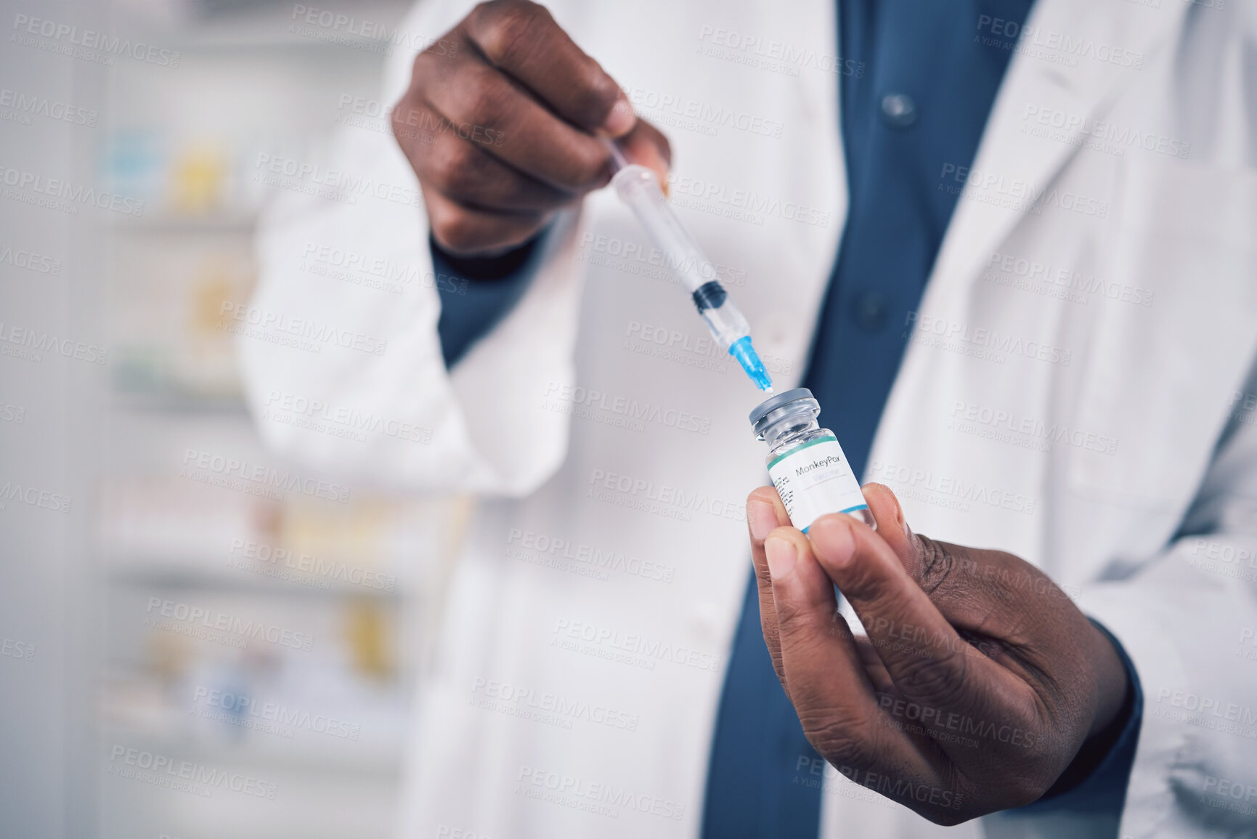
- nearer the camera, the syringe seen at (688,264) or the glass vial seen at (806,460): the glass vial
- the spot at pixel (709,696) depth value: 34.1 cm
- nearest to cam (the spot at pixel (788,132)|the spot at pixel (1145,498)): the spot at pixel (1145,498)
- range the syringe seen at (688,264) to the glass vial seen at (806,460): 8.3 cm
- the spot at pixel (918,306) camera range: 33.9 cm
